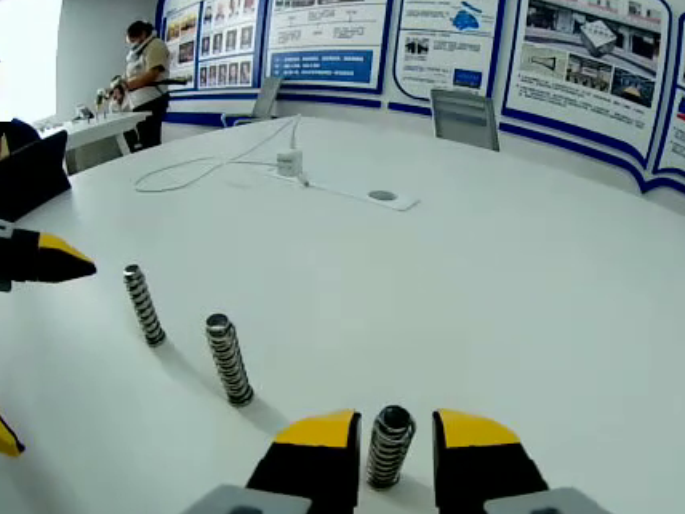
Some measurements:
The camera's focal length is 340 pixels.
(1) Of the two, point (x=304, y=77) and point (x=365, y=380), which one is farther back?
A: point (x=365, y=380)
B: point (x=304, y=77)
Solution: B: point (x=304, y=77)
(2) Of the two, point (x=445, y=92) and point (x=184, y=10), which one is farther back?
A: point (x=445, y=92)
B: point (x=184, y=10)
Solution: B: point (x=184, y=10)
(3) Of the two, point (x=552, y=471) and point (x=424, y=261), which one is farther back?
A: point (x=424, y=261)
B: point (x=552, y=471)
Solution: A: point (x=424, y=261)
